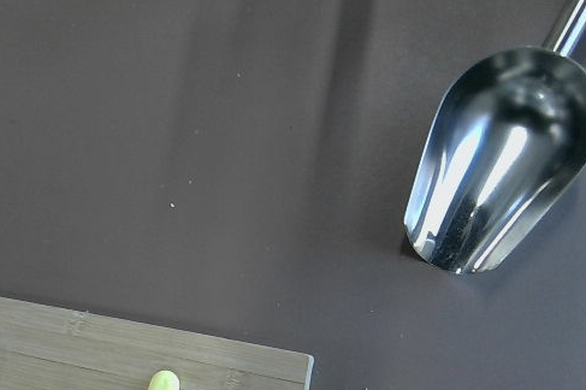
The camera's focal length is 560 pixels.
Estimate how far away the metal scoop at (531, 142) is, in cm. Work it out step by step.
Physical size ≈ 9.7 cm
Edges: (456, 80), (574, 178)
Size in pixels = √((574 - 456)² + (178 - 80)²) = 153 px
Depth = focal length · physical size / size in pixels = 560 · 9.7 / 153 = 35.5 cm
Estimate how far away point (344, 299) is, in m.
0.404
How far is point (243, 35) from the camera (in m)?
0.459
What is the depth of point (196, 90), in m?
0.462
